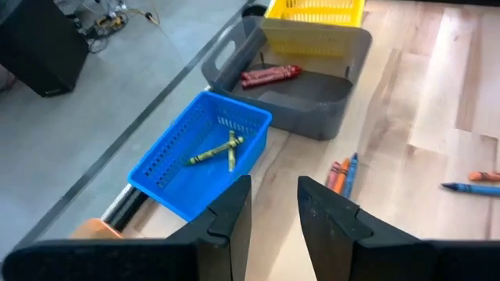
**how far is the blue crayon near (x=353, y=166) away from the gripper tips
1) 219 mm
2) 1245 mm
3) 391 mm
4) 698 mm**
1

**how far is the blue bin near (x=184, y=186) away from the gripper tips
1) 117 mm
2) 245 mm**
2

**how far is the grey bin near (x=306, y=100) away from the gripper tips
1) 564 mm
2) 147 mm
3) 75 mm
4) 288 mm**
4

**how far is the green crayon near (x=231, y=144) away from the gripper tips
1) 133 mm
2) 77 mm
3) 231 mm
4) 402 mm**
3

